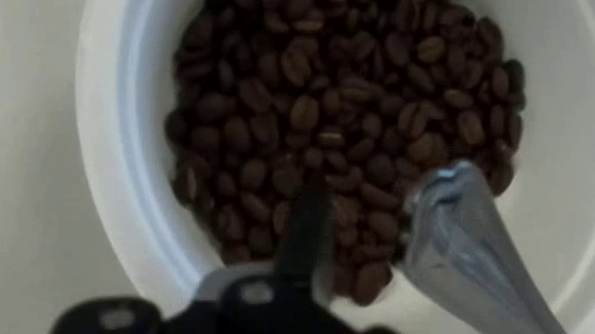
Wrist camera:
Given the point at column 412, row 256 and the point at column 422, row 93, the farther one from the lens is the point at column 422, row 93.
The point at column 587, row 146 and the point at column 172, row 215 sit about 0.117 metres from each other.
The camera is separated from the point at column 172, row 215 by 0.193 metres.
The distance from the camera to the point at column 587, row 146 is 0.219 metres.
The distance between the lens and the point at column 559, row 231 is 0.216 metres.
